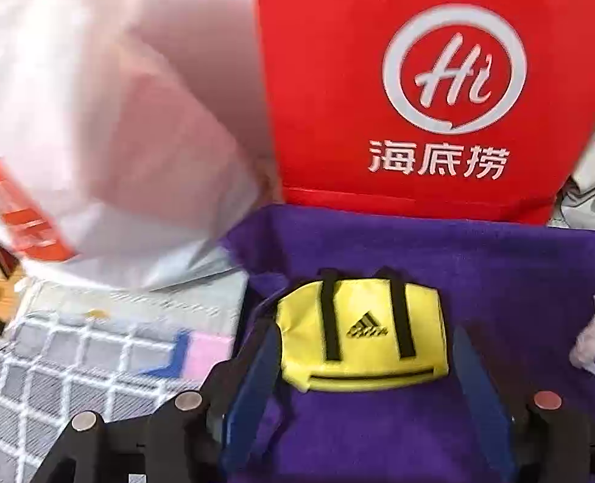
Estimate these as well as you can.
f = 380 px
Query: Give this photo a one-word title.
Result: Bags
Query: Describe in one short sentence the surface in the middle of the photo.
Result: It is covered with a dark purple cloth, with a grey and white checked fabric beside it on the left.
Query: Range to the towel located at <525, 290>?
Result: roughly 256 millimetres
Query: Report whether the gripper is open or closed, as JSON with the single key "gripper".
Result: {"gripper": "open"}
